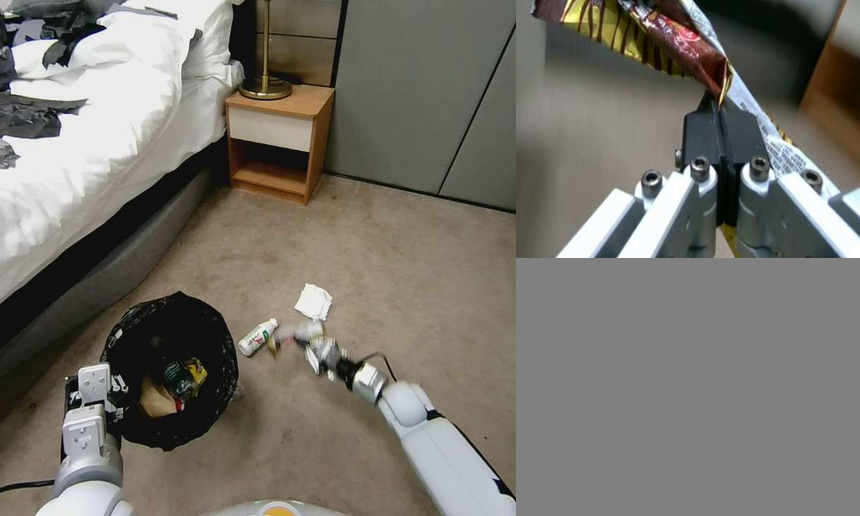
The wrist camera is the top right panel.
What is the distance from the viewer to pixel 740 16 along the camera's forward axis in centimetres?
67.6

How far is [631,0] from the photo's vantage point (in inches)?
5.20

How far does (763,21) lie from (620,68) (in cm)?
44.1

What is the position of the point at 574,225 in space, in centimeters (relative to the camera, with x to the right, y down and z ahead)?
(-15.5, 9.9, 33.0)

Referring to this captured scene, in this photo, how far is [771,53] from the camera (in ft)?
2.476

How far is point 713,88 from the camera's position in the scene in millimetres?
131

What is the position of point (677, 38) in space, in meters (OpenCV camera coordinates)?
(-0.006, -0.038, 0.129)

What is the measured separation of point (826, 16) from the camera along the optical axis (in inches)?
28.99

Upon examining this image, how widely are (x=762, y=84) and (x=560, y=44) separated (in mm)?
619

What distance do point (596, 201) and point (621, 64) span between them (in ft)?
1.195

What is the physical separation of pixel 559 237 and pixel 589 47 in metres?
0.419

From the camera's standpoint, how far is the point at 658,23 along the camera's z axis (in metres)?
0.131

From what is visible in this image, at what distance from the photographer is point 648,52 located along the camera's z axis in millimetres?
141

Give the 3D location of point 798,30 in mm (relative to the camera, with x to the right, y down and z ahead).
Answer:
(362, -242, 741)

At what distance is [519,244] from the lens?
0.293 meters

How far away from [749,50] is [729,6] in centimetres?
13.1

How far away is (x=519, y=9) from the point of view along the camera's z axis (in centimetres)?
54.2

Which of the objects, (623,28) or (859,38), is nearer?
(623,28)
